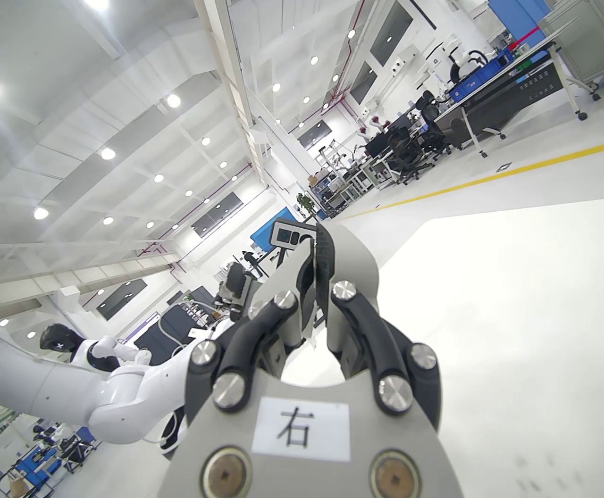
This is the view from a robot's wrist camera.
<question>How far is the surface at (247, 19) to the surface at (147, 253)? Reply in plain English.</question>
<answer>My estimate is 6.34 m.</answer>
<question>Does the surface at (477, 262) lie beyond 0.6 m of the camera? True or false?</question>
<answer>false</answer>
<question>Along the viewing direction, how far away is the surface at (415, 161)? Reply in plain English.</question>
<answer>Roughly 4.49 m from the viewpoint.</answer>
<question>Range to the surface at (459, 407)? Reply in plain English.</question>
<answer>The depth is 0.23 m.</answer>
<question>In this picture, how far from the camera is the surface at (147, 253)? Reply in plain English.</question>
<answer>Looks like 6.53 m.</answer>
<question>For this photo, is the surface at (247, 19) or the surface at (460, 256) closer to the camera? Reply in plain English.</question>
<answer>The surface at (460, 256) is closest.</answer>
<question>Range to the surface at (130, 241)? Reply in plain English.</question>
<answer>Looks like 5.92 m.</answer>
<question>How far is the surface at (477, 262) from the surface at (459, 407)? Reply in plain English.</question>
<answer>Around 0.25 m, point to point.</answer>
